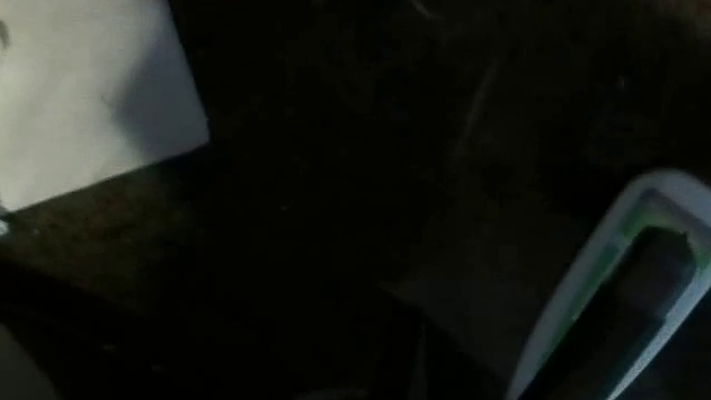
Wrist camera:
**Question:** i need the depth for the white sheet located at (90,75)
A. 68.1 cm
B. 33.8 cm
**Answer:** B.

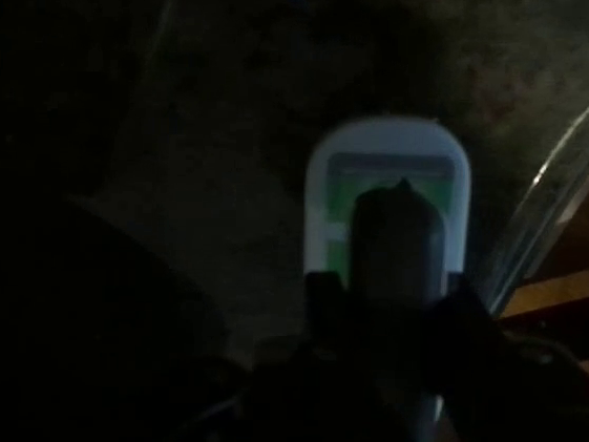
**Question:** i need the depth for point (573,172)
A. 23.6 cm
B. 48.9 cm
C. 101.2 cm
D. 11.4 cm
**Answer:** A.

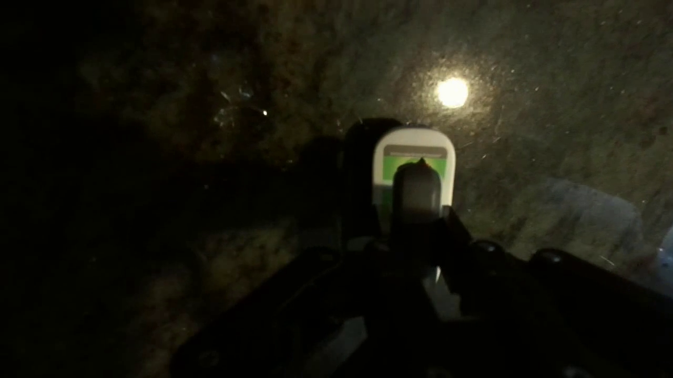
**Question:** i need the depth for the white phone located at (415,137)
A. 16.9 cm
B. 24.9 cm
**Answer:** A.

